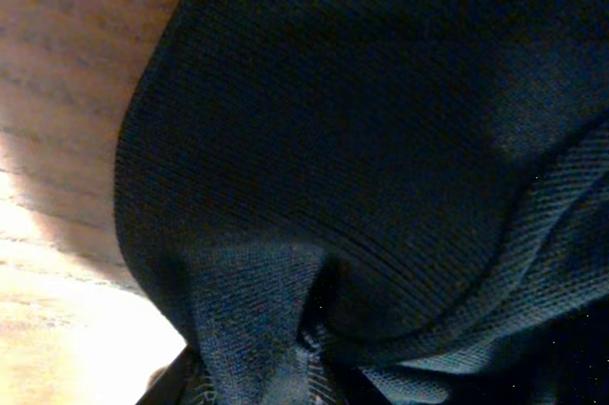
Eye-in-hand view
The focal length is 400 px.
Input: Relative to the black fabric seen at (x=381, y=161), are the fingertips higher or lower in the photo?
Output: Lower
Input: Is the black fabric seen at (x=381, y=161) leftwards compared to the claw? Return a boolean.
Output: False
